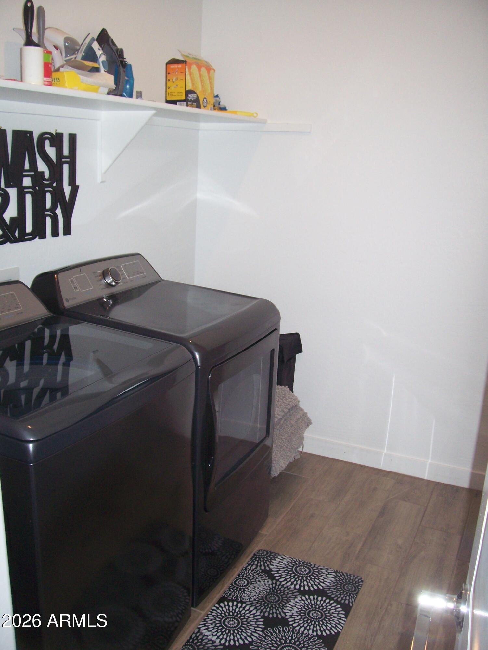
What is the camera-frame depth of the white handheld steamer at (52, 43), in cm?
223.9
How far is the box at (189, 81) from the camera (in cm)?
256.0
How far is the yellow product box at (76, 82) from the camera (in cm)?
194.6
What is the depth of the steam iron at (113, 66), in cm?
225.5
